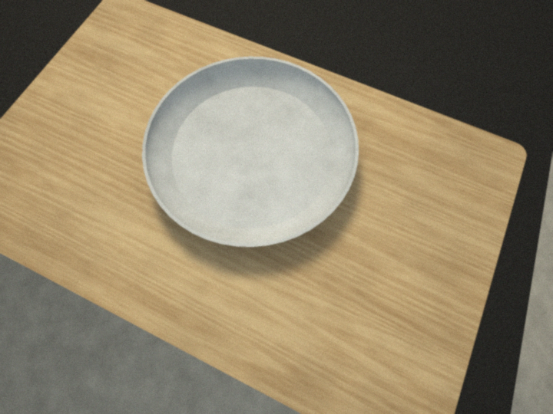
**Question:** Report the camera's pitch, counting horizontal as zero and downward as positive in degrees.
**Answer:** 69

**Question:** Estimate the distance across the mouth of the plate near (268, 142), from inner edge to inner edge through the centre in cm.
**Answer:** 17.8

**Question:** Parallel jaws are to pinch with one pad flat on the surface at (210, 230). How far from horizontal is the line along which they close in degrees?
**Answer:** 49

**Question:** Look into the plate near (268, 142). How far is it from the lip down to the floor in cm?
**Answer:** 1.8

